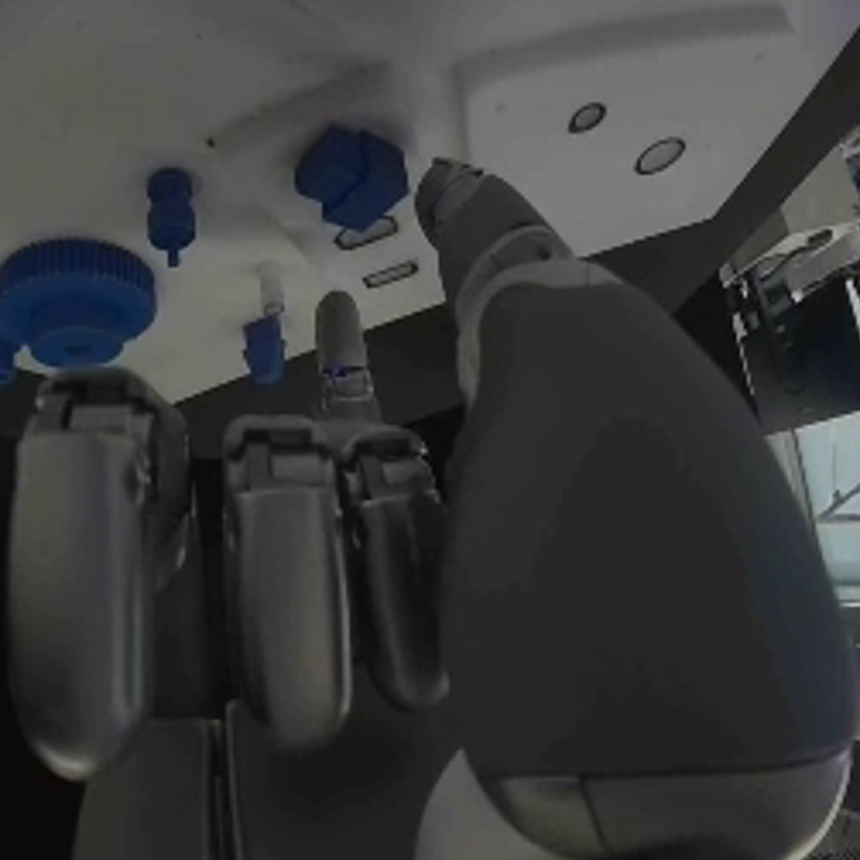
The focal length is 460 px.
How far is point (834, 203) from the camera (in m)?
1.20
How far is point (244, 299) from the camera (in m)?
0.20
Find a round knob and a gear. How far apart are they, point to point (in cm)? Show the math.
Round knob: at (354, 173), depth ≈ 11.7 cm
Gear: at (73, 296), depth ≈ 11.9 cm
Offset across the image ≈ 10.2 cm
Depth offset = 11.9 − 11.7 = 0.2 cm
Straight-line distance = √(offset across the image² + depth offset²) = √(10.2² + 0.2²) = 10.2 cm
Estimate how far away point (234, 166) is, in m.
0.11
